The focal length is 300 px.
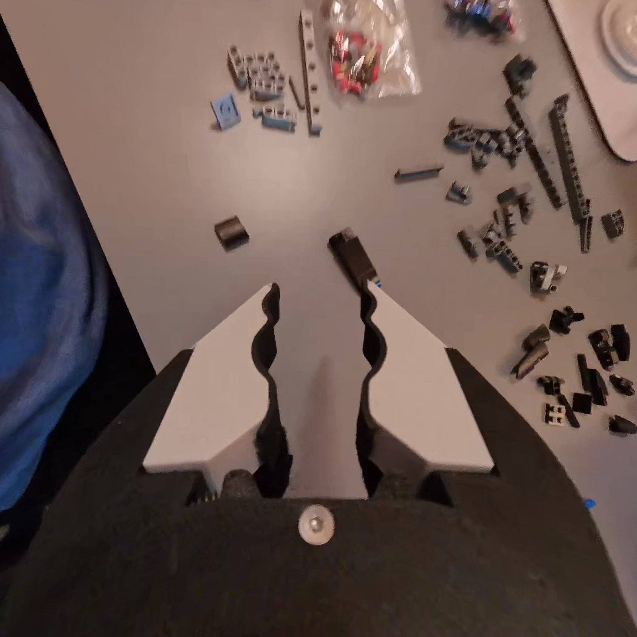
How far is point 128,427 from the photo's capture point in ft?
0.228

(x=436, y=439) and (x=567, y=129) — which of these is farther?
(x=567, y=129)

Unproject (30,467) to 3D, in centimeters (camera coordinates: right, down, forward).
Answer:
(-21.3, 11.0, 22.7)

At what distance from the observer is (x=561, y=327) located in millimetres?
253

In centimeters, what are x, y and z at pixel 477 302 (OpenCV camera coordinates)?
(12.6, -1.3, 24.1)

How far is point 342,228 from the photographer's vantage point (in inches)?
8.55

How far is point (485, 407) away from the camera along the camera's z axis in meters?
0.075

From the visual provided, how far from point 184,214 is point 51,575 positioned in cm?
18.3

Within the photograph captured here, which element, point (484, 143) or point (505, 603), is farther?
point (484, 143)

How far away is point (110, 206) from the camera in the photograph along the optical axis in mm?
181

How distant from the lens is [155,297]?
0.184 m

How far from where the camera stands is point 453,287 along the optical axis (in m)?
0.236

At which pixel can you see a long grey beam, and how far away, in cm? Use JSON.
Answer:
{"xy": [309, 77], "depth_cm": 21.0}

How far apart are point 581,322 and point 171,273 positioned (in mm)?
332

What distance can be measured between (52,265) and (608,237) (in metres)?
0.440

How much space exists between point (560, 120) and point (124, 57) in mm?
343

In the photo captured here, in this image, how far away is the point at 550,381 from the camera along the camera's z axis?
0.245 m
